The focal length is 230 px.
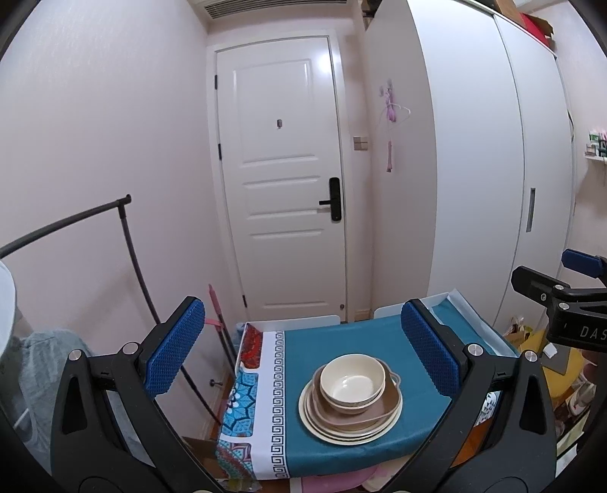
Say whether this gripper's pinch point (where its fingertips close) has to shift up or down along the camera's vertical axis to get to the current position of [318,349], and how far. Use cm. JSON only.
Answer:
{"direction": "down", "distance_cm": 24.8}

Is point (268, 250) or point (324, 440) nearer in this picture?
point (324, 440)

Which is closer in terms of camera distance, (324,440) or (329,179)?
(324,440)

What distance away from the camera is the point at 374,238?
1420 millimetres

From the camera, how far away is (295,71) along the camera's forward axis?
1.159m

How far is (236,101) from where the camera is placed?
123.6cm

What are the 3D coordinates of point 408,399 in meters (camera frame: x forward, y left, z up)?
(0.369, -0.222, -0.332)

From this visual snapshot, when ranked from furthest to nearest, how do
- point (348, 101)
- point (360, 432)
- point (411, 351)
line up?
point (348, 101) > point (411, 351) > point (360, 432)

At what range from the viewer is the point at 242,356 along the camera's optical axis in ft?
1.784

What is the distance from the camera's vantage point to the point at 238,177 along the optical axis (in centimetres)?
140.6

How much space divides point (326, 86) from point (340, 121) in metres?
0.249

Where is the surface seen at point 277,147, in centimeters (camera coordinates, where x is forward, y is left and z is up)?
(133.7, 15.7, 57.7)

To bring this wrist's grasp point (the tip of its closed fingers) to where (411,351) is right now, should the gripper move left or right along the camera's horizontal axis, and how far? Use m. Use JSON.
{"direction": "right", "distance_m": 0.278}

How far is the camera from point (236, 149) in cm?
134.7

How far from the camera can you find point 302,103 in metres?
1.229

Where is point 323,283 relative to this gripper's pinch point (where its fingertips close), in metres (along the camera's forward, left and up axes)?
(1.465, -0.140, -0.249)

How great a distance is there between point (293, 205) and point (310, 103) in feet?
2.141

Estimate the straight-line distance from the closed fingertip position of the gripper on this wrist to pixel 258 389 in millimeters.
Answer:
454

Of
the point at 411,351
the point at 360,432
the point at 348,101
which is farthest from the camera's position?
the point at 348,101

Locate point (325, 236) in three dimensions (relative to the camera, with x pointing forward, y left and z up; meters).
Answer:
(1.484, -0.143, 0.034)

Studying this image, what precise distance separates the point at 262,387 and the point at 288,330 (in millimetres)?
214

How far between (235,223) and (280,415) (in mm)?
1288

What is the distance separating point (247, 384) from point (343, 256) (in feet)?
3.756

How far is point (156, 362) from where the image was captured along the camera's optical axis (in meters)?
0.061

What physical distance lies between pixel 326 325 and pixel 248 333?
227mm

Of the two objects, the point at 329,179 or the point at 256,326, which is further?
the point at 329,179

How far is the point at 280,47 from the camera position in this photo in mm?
1099
